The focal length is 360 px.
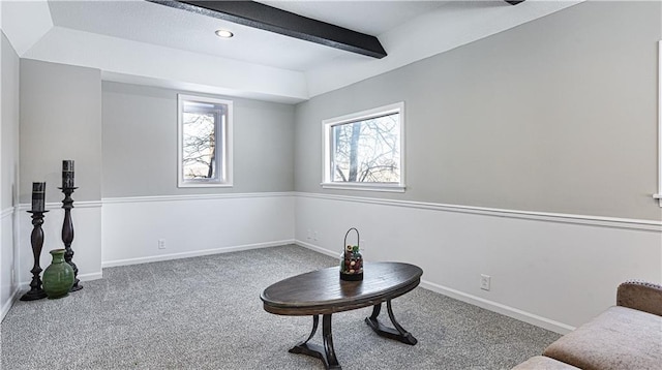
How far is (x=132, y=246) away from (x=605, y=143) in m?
4.99

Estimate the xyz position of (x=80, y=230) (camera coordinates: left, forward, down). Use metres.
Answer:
(2.70, 3.91, 0.50)

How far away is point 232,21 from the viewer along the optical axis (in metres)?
3.14

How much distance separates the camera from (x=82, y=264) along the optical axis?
392 cm

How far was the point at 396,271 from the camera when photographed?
2580 millimetres

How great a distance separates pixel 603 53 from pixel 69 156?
4.82m

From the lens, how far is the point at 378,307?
271 centimetres

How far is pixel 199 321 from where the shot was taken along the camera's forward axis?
2.86m

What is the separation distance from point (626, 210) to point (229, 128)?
466 cm

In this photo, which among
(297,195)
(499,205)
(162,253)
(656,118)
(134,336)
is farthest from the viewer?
(297,195)

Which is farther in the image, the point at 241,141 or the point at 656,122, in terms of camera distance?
the point at 241,141

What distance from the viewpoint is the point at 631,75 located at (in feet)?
7.53

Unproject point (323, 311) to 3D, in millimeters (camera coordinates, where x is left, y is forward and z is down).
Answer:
(43, 2000, 697)

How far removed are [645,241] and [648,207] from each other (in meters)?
0.21

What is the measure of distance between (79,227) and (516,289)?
170 inches

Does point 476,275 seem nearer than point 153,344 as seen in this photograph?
No

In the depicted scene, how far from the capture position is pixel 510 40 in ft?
9.68

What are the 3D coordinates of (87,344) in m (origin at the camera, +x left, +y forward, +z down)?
(1.65, 2.46, 1.08)

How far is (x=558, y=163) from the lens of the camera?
8.72 ft

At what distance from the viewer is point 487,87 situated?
3125mm

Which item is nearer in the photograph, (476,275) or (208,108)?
(476,275)

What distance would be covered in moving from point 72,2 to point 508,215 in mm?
4176

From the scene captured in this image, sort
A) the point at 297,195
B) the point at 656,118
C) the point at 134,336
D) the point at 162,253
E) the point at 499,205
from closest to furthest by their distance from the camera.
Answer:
the point at 656,118, the point at 134,336, the point at 499,205, the point at 162,253, the point at 297,195
